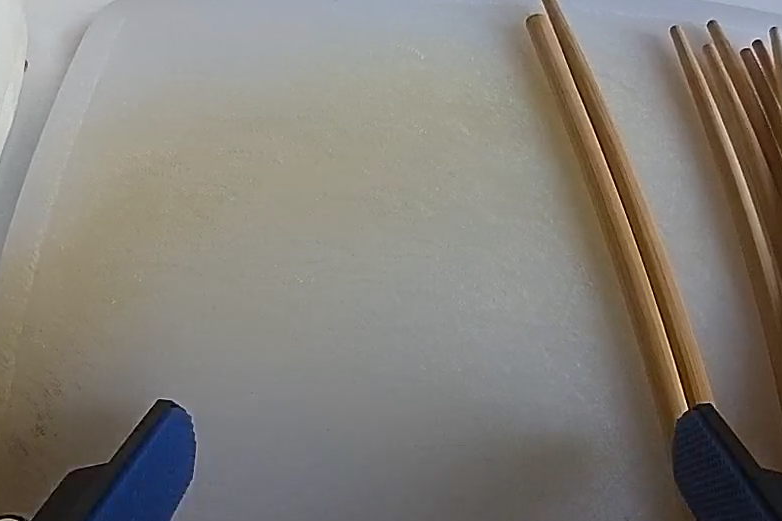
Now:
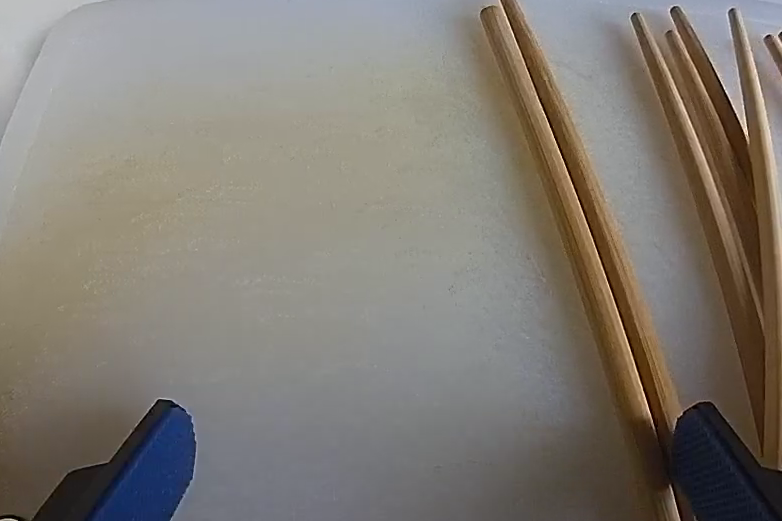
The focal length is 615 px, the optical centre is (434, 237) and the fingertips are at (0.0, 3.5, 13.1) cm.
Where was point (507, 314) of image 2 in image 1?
[557, 317]
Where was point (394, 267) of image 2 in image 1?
[445, 270]
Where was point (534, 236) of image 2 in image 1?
[581, 242]
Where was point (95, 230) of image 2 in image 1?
[144, 223]
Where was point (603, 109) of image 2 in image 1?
[646, 122]
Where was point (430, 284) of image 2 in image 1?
[481, 288]
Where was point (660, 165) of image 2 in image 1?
[700, 178]
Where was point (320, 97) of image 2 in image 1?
[369, 100]
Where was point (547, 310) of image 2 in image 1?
[594, 315]
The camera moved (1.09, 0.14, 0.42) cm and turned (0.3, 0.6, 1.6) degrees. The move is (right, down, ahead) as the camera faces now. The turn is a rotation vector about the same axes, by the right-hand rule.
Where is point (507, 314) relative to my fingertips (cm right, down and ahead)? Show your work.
Same point in image 1: (557, 317)
Lens distortion: small
With the camera's turn undone = (557, 317) rotated by (-0.3, -0.6, -1.6) degrees = (553, 317)
Shift in x = 553 − 507 = 46 px
Pixels from centre = 553 − 434 = 119 px
Depth = (focal length × move right − pixels from centre × move ahead) ÷ shift = (615 × 1.09 − 119 × 0.42) ÷ 46 = (670.35 − 49.98) ÷ 46 = 620.37 ÷ 46 = 13.5 cm
Right of the camera = (x − centre x) × depth ÷ focal length = (507 − 434) × 13.5 ÷ 615 = 1.6 cm
Down from the camera = (y − centre y) × depth ÷ focal length = (314 − 237) × 13.5 ÷ 615 = 1.7 cm
From the fingertips = (right, down, depth) − fingertips = (1.6, 1.7, 13.5) − (0.0, 3.5, 13.1) = (1.6, -1.8, 0.4) cm
Would closing now pinch that exact spot? maybe
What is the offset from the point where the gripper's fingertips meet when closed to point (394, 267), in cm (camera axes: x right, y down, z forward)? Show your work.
Same point in image 1: (445, 270)
Lens distortion: small
With the camera's turn undone = (445, 270) rotated by (-0.3, -0.6, -1.6) degrees = (440, 273)
Shift in x = 440 − 394 = 46 px
Pixels from centre = 440 − 434 = 6 px
Depth = (focal length × move right − pixels from centre × move ahead) ÷ shift = (615 × 1.09 − 6 × 0.42) ÷ 46 = (670.35 − 2.52) ÷ 46 = 667.83 ÷ 46 = 14.5 cm
Right of the camera = (x − centre x) × depth ÷ focal length = (394 − 434) × 14.5 ÷ 615 = -0.9 cm
Down from the camera = (y − centre y) × depth ÷ focal length = (267 − 237) × 14.5 ÷ 615 = 0.7 cm
From the fingertips = (right, down, depth) − fingertips = (-0.9, 0.7, 14.5) − (0.0, 3.5, 13.1) = (-0.9, -2.8, 1.4) cm
Would closing now pinch that exact spot? no
